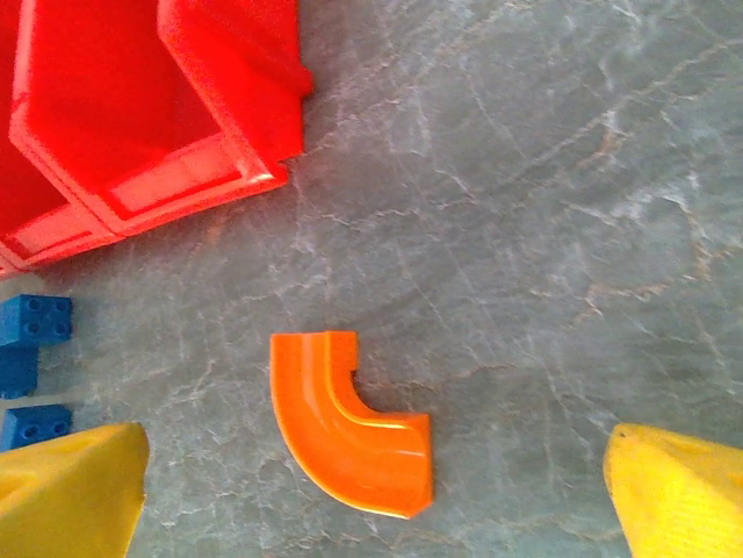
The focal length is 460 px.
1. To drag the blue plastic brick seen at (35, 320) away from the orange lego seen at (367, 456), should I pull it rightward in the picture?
No
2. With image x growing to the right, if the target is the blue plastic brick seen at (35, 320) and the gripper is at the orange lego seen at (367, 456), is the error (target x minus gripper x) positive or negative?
Negative
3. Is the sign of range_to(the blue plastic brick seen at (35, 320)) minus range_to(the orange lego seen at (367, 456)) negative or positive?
Positive
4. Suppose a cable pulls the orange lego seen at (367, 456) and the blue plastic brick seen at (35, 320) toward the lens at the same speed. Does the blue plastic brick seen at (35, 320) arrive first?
No
